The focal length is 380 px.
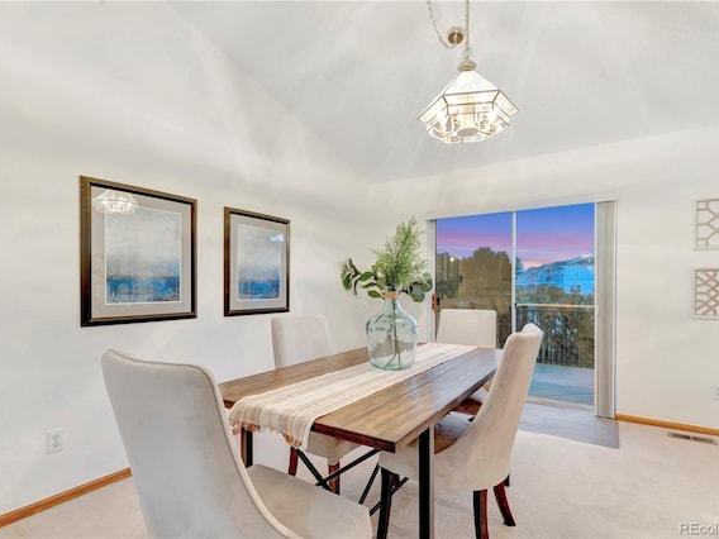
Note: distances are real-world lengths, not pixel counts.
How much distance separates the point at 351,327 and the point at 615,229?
9.10 feet

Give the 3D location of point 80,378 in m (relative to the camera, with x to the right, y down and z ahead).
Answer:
(-1.59, 0.62, 2.13)

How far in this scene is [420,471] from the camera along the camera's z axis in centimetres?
127

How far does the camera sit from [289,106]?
3.49 meters

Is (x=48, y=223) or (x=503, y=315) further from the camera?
(x=503, y=315)

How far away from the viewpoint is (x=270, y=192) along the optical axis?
336cm

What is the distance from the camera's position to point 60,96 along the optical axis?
2059 millimetres

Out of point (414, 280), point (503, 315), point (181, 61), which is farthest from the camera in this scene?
point (503, 315)

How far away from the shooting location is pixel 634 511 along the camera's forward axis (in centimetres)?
199

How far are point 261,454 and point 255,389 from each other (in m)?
1.38

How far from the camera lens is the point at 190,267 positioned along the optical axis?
106 inches

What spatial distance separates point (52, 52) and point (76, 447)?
2.18 metres

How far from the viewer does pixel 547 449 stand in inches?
107

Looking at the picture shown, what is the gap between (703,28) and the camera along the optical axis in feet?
7.33

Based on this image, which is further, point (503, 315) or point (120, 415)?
point (503, 315)

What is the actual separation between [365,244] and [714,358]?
333cm

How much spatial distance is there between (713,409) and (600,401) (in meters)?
0.74

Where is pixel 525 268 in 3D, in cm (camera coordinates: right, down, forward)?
(171, -1, 391)

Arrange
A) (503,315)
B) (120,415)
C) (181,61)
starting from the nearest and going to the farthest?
(120,415) → (181,61) → (503,315)

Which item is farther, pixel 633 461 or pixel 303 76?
pixel 303 76

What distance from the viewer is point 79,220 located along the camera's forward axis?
2122mm

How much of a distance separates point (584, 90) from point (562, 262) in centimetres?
160

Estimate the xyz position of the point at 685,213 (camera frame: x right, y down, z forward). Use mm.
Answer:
(2653, -460, 3106)
